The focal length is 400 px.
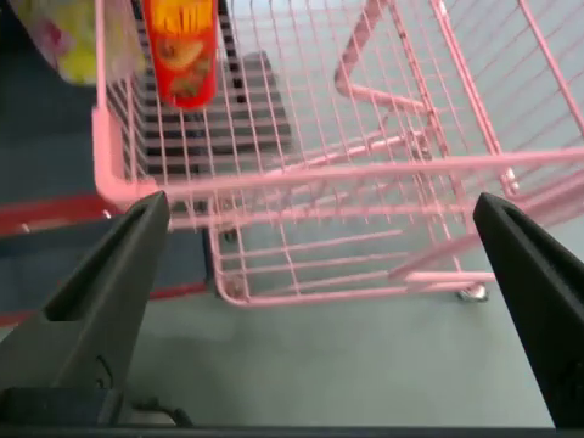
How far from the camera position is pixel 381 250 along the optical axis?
3.395 feet

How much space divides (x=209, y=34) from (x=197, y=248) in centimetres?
58.7

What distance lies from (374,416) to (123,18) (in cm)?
90.5

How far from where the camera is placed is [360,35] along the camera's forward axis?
2.093 ft

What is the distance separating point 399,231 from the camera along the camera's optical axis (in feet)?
3.35

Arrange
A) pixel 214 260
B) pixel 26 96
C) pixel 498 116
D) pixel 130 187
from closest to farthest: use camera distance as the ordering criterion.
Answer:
pixel 130 187
pixel 26 96
pixel 214 260
pixel 498 116

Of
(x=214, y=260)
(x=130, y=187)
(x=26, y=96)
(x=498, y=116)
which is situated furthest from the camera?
(x=498, y=116)

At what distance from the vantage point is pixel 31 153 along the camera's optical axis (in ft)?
1.74

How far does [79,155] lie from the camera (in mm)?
531

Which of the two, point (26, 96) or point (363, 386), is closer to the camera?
point (26, 96)

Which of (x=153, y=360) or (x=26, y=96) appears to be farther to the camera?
(x=153, y=360)

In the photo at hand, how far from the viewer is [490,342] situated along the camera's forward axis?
3.198ft

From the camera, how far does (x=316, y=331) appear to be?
3.144 feet

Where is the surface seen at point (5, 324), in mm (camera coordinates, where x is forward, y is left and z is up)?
(881, 638, -235)

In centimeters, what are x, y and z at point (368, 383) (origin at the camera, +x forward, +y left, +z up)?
(92.8, -17.8, -38.5)

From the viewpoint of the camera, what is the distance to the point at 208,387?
3.001 ft

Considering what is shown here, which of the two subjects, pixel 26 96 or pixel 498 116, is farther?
pixel 498 116

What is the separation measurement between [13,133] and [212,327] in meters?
0.59

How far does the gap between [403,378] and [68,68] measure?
35.53 inches

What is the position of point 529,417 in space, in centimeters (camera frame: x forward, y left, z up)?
(92.2, -55.2, -46.1)

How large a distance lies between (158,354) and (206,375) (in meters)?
0.12

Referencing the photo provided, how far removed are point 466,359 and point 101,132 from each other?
0.96m

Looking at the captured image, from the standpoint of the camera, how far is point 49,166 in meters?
0.53
